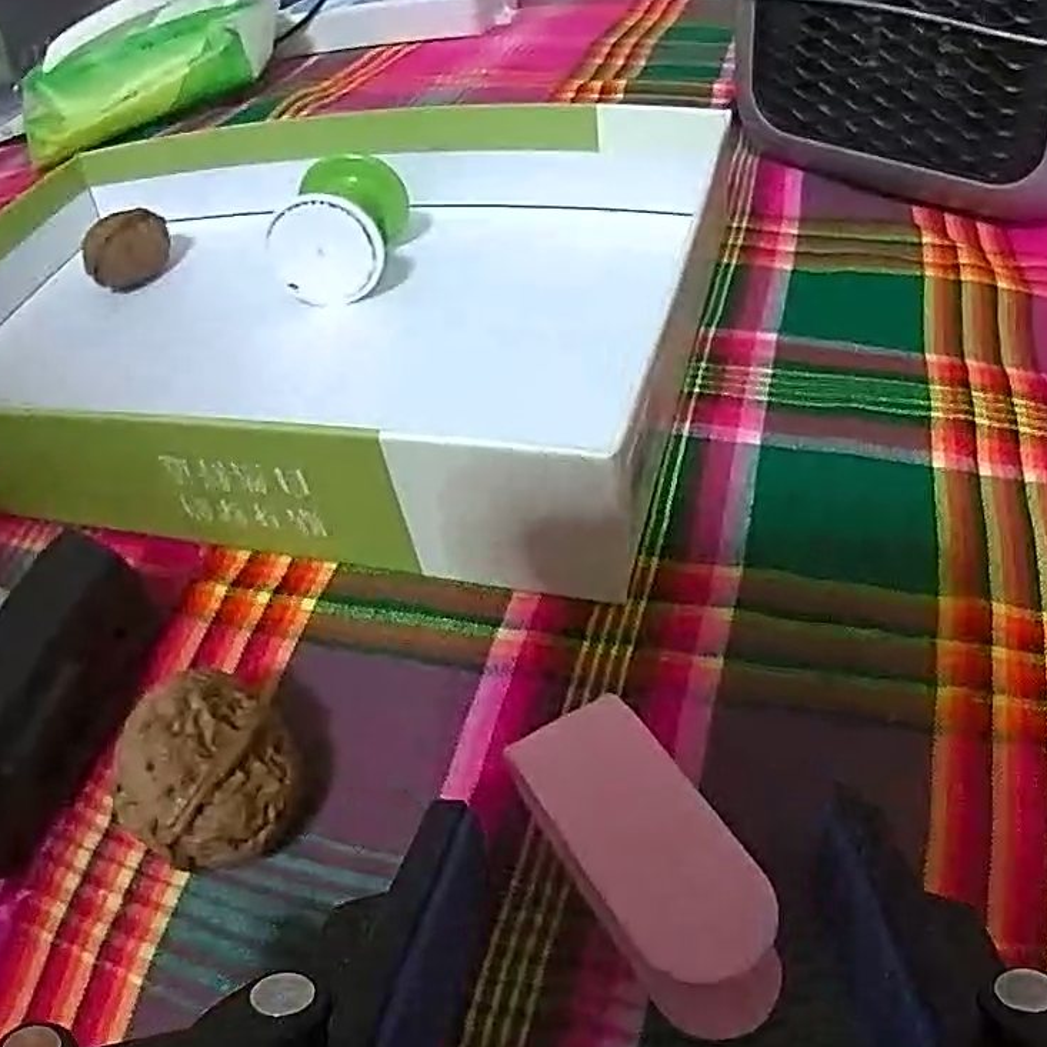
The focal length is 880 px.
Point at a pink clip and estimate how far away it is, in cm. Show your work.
Pixel: (652, 882)
Endpoints: (595, 913), (726, 826)
Size in the image = sqrt((726 - 595)^2 + (913 - 826)^2) = 157 px
True size ≈ 1.9 cm
Depth = focal length * true size / size in the image = 880 * 1.9 / 157 = 10.6 cm
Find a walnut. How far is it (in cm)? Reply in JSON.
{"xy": [126, 249], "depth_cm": 22.2}
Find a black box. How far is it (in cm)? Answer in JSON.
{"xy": [30, 696], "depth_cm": 11.8}
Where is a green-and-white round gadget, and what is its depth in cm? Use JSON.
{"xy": [340, 232], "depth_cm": 19.8}
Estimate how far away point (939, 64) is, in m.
0.20
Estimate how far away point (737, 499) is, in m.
0.17
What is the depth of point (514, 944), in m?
0.12
